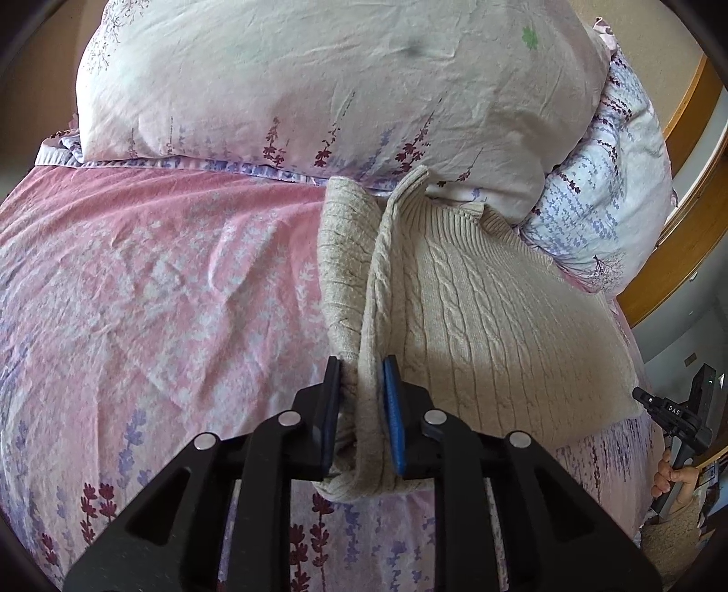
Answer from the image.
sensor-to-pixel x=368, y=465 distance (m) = 0.10
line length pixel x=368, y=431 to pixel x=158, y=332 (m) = 0.11
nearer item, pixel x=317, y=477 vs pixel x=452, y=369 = pixel x=317, y=477
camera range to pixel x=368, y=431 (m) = 0.10
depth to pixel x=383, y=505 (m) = 0.10
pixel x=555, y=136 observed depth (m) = 0.20
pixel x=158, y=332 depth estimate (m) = 0.11
